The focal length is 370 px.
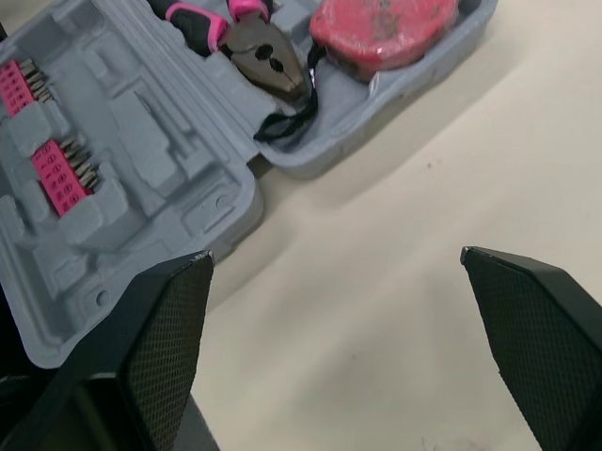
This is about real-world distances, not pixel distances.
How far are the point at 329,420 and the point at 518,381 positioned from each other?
0.084 metres

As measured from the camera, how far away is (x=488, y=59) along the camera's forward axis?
172 millimetres

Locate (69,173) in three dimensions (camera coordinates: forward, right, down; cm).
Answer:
(18.3, -11.8, -2.7)

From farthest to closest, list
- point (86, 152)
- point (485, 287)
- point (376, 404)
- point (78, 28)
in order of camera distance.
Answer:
point (78, 28)
point (86, 152)
point (376, 404)
point (485, 287)

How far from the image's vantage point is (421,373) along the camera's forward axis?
0.139 m

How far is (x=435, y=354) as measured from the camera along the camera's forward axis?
0.458 feet

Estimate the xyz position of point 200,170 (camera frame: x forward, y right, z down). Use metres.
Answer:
(0.171, -0.048, -0.026)

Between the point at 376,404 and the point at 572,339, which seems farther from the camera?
the point at 376,404

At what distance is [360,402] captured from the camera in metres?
0.140

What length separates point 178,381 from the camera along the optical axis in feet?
0.242

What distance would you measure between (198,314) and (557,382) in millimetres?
76

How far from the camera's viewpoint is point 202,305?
0.308 ft

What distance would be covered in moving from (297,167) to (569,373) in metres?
0.113

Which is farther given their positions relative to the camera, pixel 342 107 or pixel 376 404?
pixel 342 107

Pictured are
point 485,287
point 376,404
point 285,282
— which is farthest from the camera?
point 285,282

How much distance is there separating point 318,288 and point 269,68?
0.350 ft

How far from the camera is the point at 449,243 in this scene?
0.491ft

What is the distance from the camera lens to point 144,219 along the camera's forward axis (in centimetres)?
17.3

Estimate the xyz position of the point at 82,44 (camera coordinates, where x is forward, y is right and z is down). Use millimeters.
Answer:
(233, -142, -117)

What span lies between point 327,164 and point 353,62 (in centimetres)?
4.8

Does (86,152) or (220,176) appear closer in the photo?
(220,176)

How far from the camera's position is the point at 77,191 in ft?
0.583

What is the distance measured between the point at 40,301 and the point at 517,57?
9.61 inches
